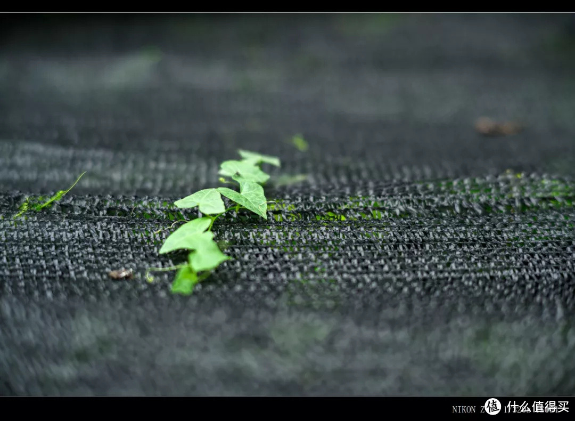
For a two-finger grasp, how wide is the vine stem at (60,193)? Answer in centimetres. 0.3 centimetres
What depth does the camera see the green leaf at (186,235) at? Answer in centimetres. 25.7 centimetres
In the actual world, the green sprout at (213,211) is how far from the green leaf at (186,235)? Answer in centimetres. 1.8 centimetres
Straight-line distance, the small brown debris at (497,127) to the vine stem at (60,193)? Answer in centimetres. 34.8 centimetres
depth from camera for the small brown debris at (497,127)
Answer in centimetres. 44.7 centimetres
